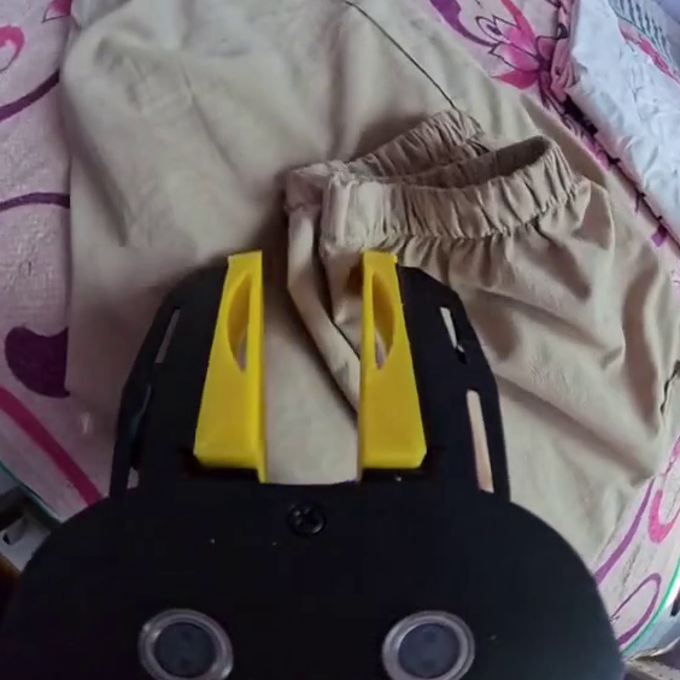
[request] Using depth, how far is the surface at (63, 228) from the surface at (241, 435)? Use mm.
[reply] Just about 151 mm.
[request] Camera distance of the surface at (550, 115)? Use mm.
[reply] Around 181 mm.
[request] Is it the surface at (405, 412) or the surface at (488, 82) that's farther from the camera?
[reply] The surface at (488, 82) sits farther back.
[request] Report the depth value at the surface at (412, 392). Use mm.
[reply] 77 mm, roughly.
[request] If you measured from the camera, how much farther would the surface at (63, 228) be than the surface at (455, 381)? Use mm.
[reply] Roughly 49 mm farther from the camera.
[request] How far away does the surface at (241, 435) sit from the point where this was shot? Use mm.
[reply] It's about 68 mm away.
